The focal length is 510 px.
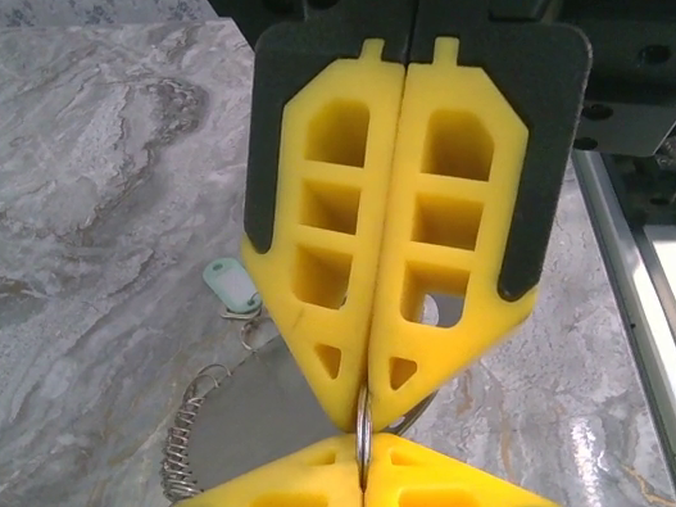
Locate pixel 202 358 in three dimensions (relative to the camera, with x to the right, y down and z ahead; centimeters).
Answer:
(-7.0, 5.4, 25.9)

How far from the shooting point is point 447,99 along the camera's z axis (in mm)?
77

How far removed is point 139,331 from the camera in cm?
27.5

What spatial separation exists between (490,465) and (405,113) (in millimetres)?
179

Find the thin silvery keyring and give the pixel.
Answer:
(362,419)

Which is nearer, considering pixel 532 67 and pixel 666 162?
pixel 532 67

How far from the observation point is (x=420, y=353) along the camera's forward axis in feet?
0.268

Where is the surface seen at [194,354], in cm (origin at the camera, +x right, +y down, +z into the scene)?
(-7.4, 5.3, 26.1)

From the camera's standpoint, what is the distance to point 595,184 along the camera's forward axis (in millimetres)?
328

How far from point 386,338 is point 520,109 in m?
0.041

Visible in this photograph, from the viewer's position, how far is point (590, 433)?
8.36 inches

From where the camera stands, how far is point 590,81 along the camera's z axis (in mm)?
105

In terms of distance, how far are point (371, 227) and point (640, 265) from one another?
25.6 cm

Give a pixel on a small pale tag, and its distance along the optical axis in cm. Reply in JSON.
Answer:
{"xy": [232, 286], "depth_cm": 29.1}

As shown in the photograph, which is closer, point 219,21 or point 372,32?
point 372,32

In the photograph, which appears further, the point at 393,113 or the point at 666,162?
the point at 666,162

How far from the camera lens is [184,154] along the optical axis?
39.0 cm

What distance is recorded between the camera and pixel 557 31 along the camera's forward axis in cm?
7.1

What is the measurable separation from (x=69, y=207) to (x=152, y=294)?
0.383ft
